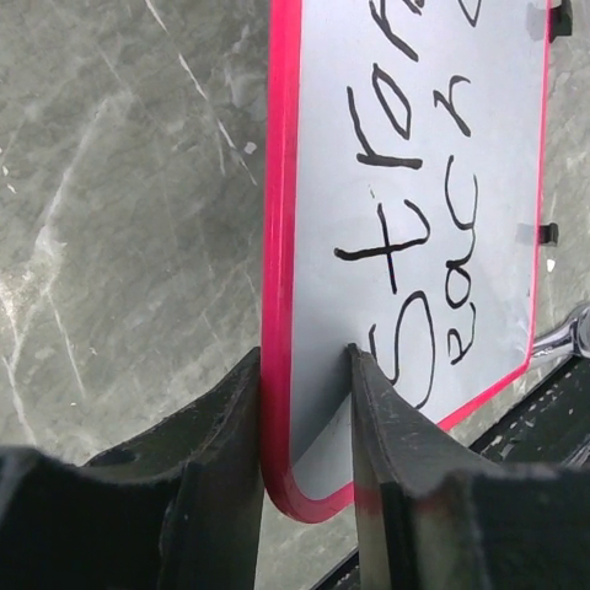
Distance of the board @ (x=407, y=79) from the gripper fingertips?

about 9.7 cm

